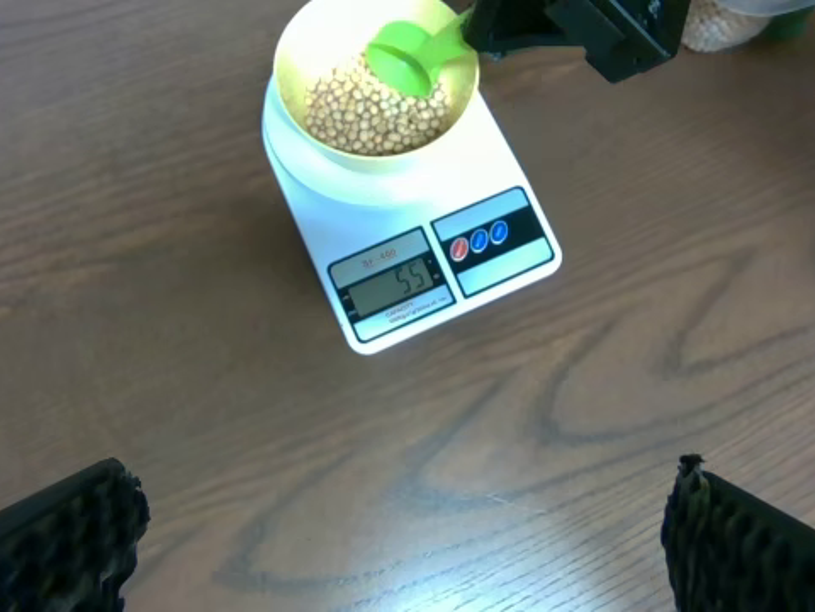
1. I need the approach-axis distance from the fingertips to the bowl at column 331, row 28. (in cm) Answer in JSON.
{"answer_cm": 31.0}
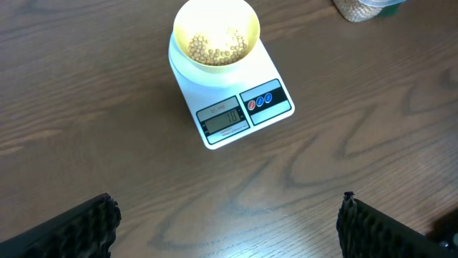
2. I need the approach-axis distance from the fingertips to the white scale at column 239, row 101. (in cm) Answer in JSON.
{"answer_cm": 27.0}
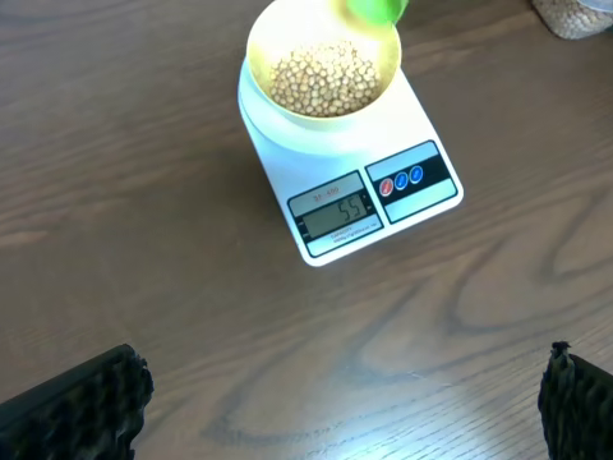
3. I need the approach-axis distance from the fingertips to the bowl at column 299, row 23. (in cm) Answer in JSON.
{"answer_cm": 31.5}
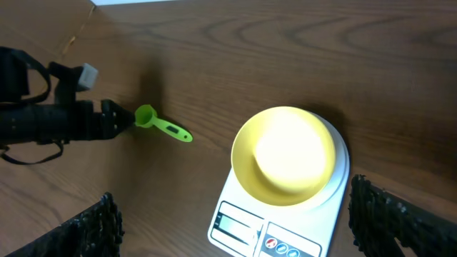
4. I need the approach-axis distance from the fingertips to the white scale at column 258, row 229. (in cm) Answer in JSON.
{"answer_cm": 15.0}
